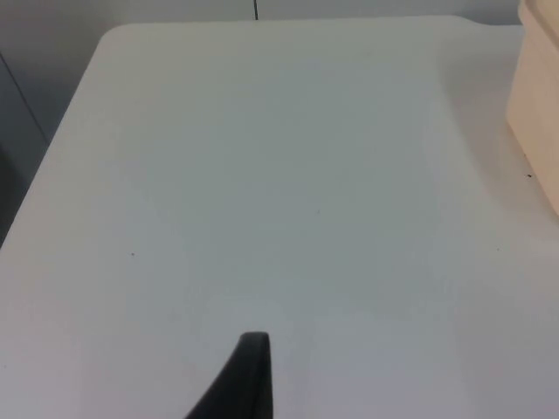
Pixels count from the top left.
sensor-to-surface at (492,264) distance (millimeters): 446
camera range to the surface at (450,343) (millimeters): 397
the surface at (445,224) to the surface at (439,406) dist (millimeters): 169
the surface at (445,224) range from camera (millimeters): 477
est. distance the surface at (183,91) to the surface at (450,343) (millimeters): 420
